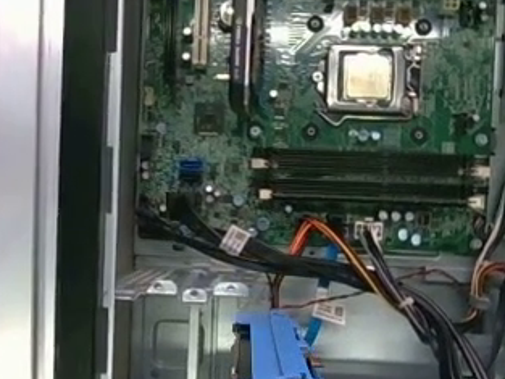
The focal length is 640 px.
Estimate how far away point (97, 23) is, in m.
0.296
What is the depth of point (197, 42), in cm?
44.0
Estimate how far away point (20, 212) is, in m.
0.480
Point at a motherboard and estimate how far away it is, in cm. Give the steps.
Pixel: (320, 39)
Edge pixels: (146, 53), (494, 70)
Span in the image = √((494 - 146)² + (70 - 53)²) = 348 px
Actual span ≈ 24.5 cm
Distance = focal length × actual span / span in the image = 640 × 24.5 / 348 = 45.1 cm
